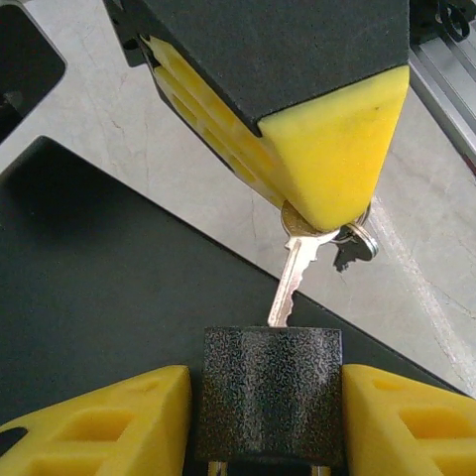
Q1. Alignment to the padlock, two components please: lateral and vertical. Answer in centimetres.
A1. 0.1 cm right, 0.8 cm up

